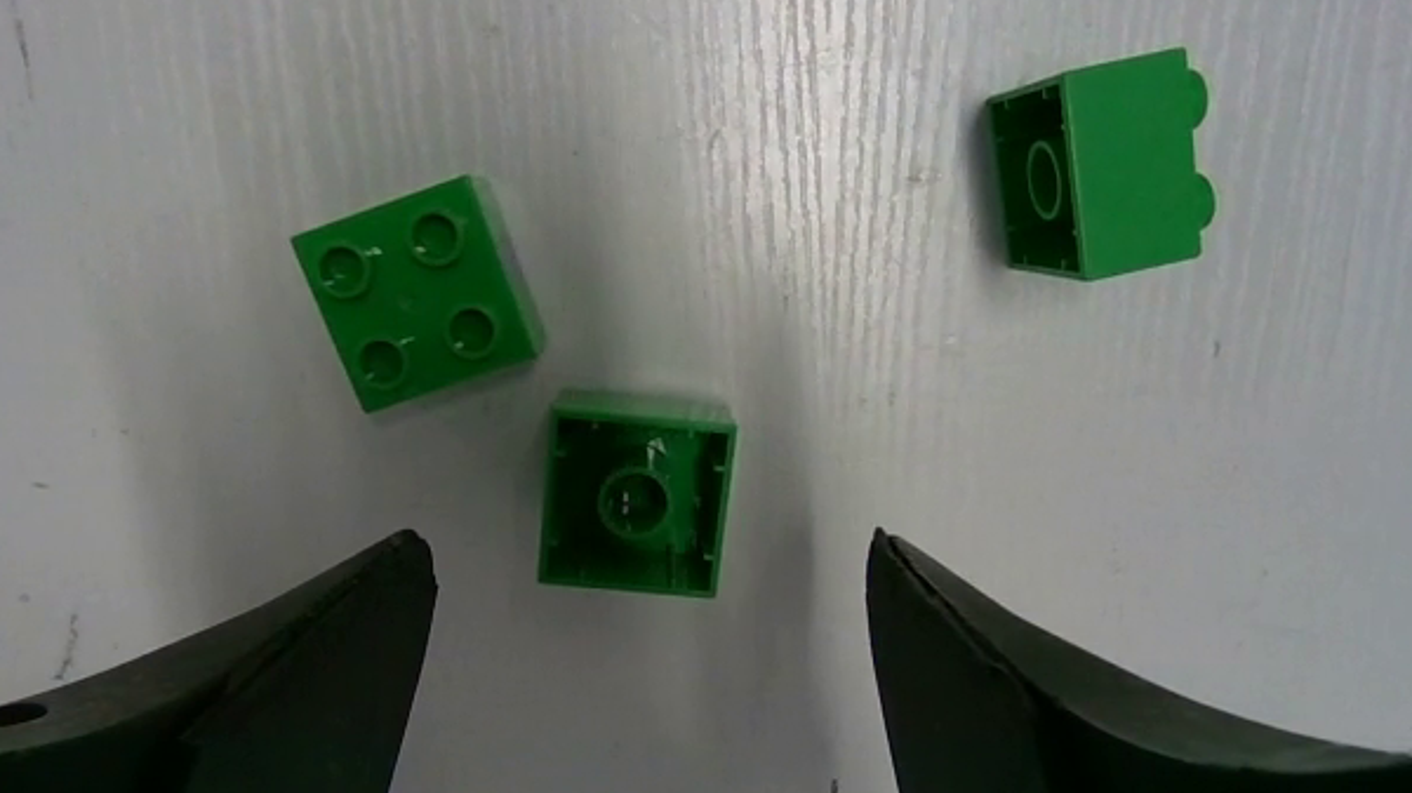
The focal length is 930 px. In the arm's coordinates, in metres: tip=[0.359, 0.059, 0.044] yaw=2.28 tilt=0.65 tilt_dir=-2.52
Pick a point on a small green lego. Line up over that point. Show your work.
Small green lego: pixel (641, 462)
Spot straight below the gripper: (644, 531)
Gap right in the image ≈ -0.001 m
Gap up in the image ≈ 0.013 m
Image right, in the arm's axes = (cos(yaw), sin(yaw)) = (cos(2.28), sin(2.28)) = (-0.651, 0.759)
Image up, in the arm's axes = (-sin(yaw), cos(yaw)) = (-0.759, -0.651)
Move = gap right × image right + gap up × image up = -0.001 × (-0.651, 0.759) + 0.013 × (-0.759, -0.651) = (-0.009, -0.009) m
Goal = tip + move = (0.359, 0.059) + (-0.009, -0.009) = (0.350, 0.050) m
Distance to move = √((-0.009)² + (-0.009)²) = 0.013 m
Lined up before moving (within 0.02 m)? 0.013 < 0.02, so yes
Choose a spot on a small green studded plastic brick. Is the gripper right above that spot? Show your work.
Small green studded plastic brick: pixel (415, 278)
Spot straight below the gripper: (644, 531)
Gap right in the image ≈ -0.038 m
Gap up in the image ≈ 0.043 m
Image right, in the arm's axes = (cos(yaw), sin(yaw)) = (cos(2.28), sin(2.28)) = (-0.651, 0.759)
Image up, in the arm's axes = (-sin(yaw), cos(yaw)) = (-0.759, -0.651)
Move = gap right × image right + gap up × image up = -0.038 × (-0.651, 0.759) + 0.043 × (-0.759, -0.651) = (-0.008, -0.057) m
Goal = tip + move = (0.359, 0.059) + (-0.008, -0.057) = (0.351, 0.002) m
Distance to move = √((-0.008)² + (-0.057)²) = 0.058 m
Lined up (within 0.02 m)? 0.058 ≥ 0.02, so no
